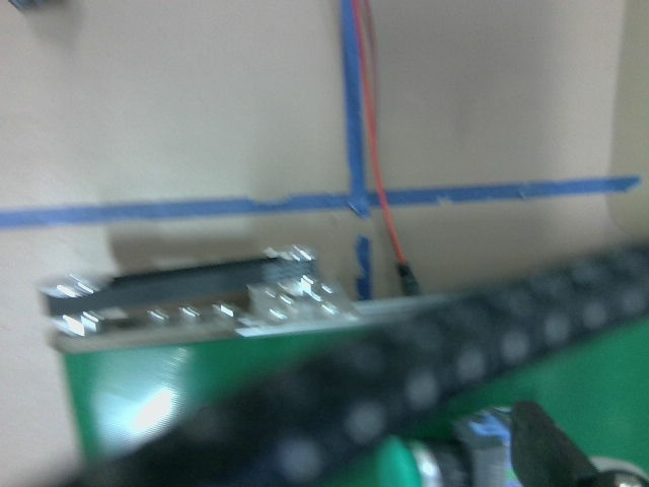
What's the camera depth reading for the spot at pixel (130,428) (inches)? Leave out the unit. -> 8.3
What's the camera depth reading for the spot at pixel (390,254) (inches)? Leave out the unit. -> 11.3
What's the camera depth reading for the spot at pixel (119,200) (inches)? Leave out the unit. -> 10.2
What's the camera depth reading for the spot at pixel (126,434) (inches)? Leave out the unit. -> 8.3
What's the camera depth reading for the spot at pixel (333,222) (inches)? Leave out the unit. -> 10.9
What's the camera depth reading for the spot at pixel (275,284) (inches)? Leave out the unit. -> 9.2
